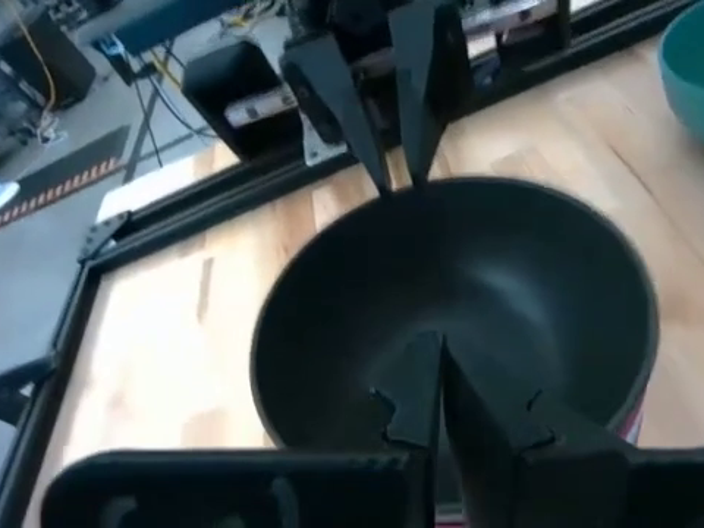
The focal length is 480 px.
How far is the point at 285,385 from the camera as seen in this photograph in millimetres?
195

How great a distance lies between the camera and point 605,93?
0.419 metres

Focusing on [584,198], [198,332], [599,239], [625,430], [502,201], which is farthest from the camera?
[198,332]

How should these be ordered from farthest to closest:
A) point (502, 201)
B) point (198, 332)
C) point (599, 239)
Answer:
point (198, 332)
point (502, 201)
point (599, 239)

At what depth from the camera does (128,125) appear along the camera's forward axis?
10.464 feet

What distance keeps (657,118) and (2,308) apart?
9.157ft

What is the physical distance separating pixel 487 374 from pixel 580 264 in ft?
0.430

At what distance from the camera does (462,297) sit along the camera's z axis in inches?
8.93

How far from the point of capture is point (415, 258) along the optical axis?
23.0 centimetres

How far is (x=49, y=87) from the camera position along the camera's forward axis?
375.7 centimetres

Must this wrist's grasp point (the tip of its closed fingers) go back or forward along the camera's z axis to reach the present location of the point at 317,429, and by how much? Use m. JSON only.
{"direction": "forward", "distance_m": 0.086}

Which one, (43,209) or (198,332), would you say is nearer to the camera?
(198,332)

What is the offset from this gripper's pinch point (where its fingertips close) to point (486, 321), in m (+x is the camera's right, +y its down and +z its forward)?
(0.043, 0.007, 0.112)

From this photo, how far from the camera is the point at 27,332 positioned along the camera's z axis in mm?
2176

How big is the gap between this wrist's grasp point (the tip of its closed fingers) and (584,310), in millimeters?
109

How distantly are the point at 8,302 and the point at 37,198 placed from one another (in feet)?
2.921

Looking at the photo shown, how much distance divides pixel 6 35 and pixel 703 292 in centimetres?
442.8

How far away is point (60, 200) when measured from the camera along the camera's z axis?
9.450 ft

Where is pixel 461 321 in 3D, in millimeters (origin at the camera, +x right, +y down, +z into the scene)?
(53, 28, 226)

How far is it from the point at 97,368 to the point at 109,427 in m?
0.077

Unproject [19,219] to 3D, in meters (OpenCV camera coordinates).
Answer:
(-1.932, -0.261, 2.946)

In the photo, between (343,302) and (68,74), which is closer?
(343,302)

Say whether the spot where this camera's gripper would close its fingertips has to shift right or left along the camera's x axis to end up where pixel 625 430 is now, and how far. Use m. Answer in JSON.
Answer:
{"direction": "right", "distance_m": 0.059}

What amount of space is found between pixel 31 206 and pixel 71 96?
4.220 feet

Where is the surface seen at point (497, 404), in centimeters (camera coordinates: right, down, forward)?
(2.2, 2.1, 6.8)

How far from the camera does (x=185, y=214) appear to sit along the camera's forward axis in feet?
1.812

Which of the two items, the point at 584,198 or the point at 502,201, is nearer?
the point at 502,201
